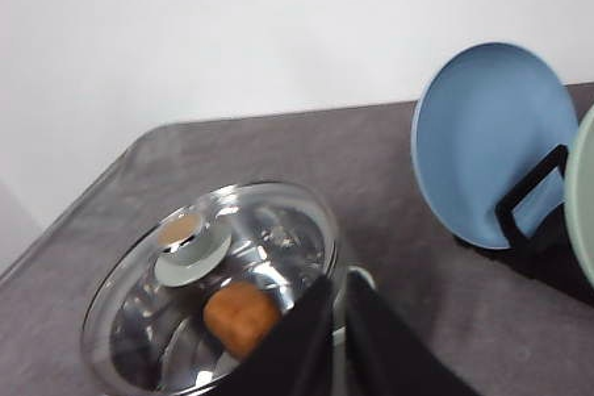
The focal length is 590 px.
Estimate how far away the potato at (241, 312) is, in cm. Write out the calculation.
Physical size ~ 5.6 cm
Edges: (218, 337), (262, 292)
Size in pixels = sqrt((262 - 218)**2 + (337 - 292)**2) = 63 px
Depth = focal length * physical size / size in pixels = 590 * 5.6 / 63 = 52.4 cm
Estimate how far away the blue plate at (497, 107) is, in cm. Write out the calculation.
Physical size ~ 18.9 cm
Edges: (438, 216), (534, 55)
Size in pixels = sqrt((534 - 438)**2 + (216 - 55)**2) = 187 px
Depth = focal length * physical size / size in pixels = 590 * 18.9 / 187 = 59.6 cm
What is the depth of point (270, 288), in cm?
62.3
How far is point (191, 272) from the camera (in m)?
0.485
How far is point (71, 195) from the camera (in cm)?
152.0
